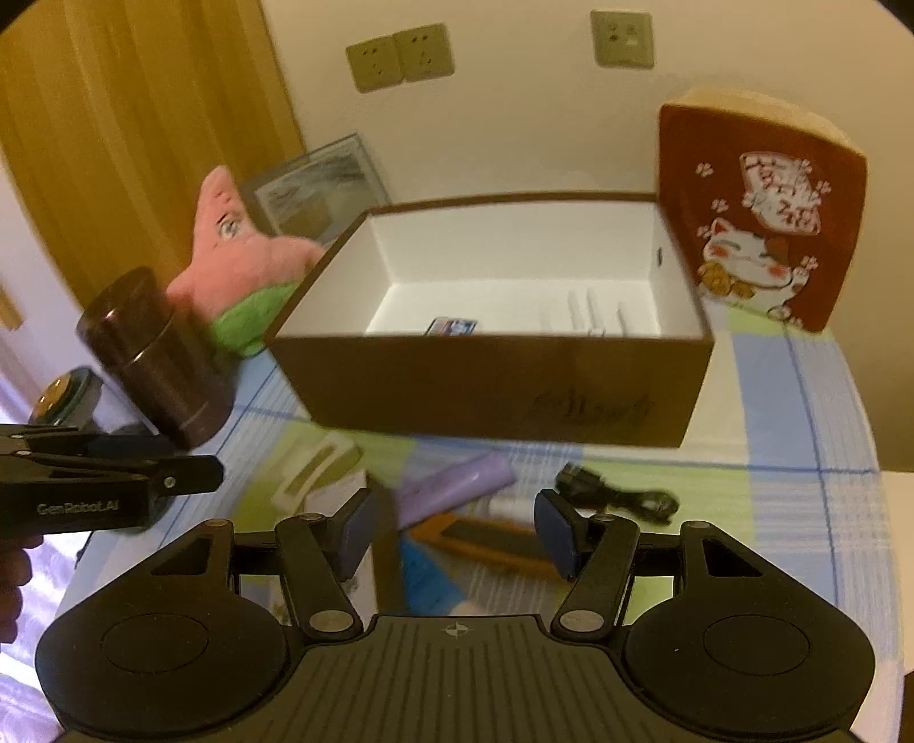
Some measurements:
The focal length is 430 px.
> Given the location of the purple tube seen at 458,483, what camera-frame translation (left/right, up/down, forward/back) would bring the brown box seen at 592,342 to it? Measure in metres. Use signs: + is right and up and forward.
(-0.083, -0.100, +0.063)
> For grasp planning: is the width of the purple tube less than 0.07 meters? (Y/N)
Y
